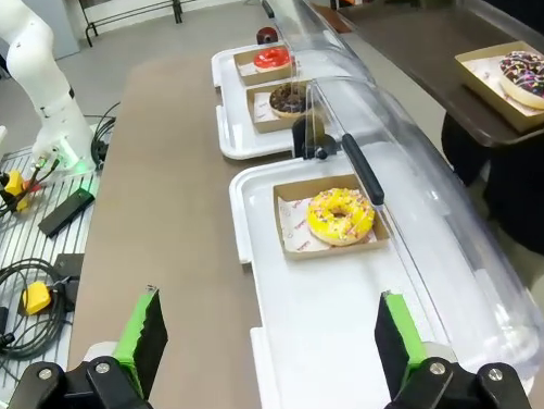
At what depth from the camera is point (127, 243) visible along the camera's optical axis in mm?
590

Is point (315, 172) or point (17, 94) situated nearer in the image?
point (315, 172)

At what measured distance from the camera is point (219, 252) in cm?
56.2

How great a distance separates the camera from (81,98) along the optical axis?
9.139ft

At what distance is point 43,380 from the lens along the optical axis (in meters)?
0.095

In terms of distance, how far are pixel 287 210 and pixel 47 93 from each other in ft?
2.257

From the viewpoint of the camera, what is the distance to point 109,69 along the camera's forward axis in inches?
121.41

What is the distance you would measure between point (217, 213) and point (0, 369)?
528mm

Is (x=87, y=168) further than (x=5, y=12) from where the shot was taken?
Yes

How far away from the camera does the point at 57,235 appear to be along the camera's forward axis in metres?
0.823

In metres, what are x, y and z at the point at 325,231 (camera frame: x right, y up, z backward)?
(0.071, -0.036, -0.523)

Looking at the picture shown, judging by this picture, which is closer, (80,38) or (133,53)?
(133,53)

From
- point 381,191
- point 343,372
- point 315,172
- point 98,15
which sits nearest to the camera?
point 381,191

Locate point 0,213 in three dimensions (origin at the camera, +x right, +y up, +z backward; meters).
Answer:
(-0.707, -0.030, -0.859)

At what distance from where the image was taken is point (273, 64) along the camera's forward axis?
871 mm

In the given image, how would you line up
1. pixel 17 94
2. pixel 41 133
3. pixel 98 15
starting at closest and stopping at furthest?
1. pixel 41 133
2. pixel 17 94
3. pixel 98 15

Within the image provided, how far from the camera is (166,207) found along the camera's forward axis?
2.092 ft

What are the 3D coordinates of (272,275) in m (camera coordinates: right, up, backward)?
(0.000, -0.093, -0.512)

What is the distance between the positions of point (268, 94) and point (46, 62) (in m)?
0.527

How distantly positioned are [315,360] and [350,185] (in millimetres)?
274

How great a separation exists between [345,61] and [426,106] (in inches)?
72.60

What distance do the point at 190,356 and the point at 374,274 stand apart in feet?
0.833

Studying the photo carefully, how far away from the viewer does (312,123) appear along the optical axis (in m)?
0.584
